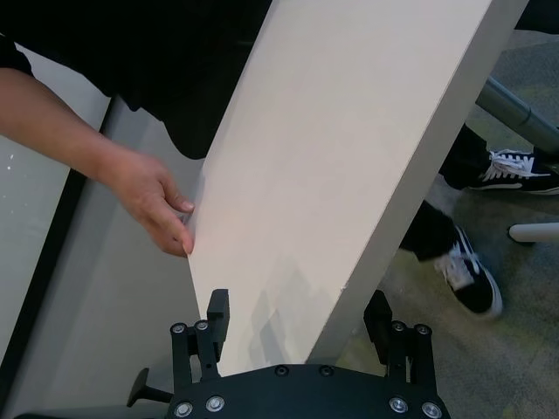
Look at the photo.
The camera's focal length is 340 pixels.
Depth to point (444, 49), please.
5.1 inches.
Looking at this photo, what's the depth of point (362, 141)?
6.2 inches.
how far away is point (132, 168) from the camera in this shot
16.4 inches.
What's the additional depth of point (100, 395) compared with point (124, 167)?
39.4 inches.
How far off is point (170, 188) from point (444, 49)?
14.4 inches.
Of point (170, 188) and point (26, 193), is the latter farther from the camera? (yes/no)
Yes.
